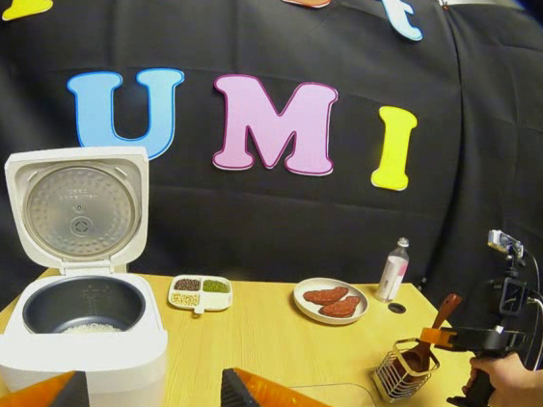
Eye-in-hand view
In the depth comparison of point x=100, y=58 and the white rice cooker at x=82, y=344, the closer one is the white rice cooker at x=82, y=344.
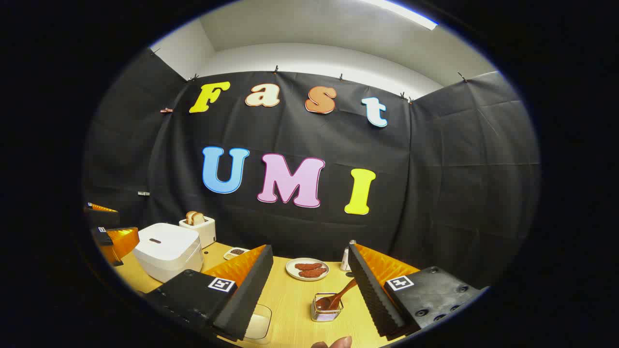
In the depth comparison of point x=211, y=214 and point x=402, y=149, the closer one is point x=211, y=214.
